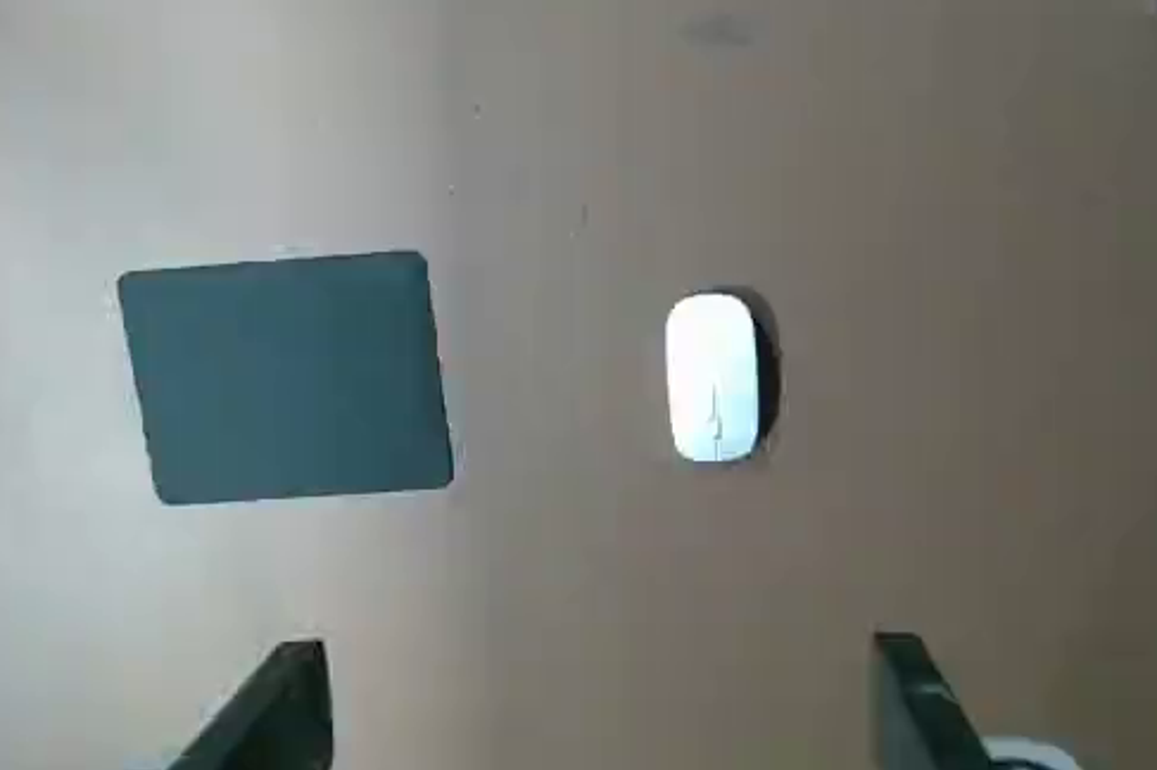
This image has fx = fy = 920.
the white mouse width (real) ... 0.058 metres
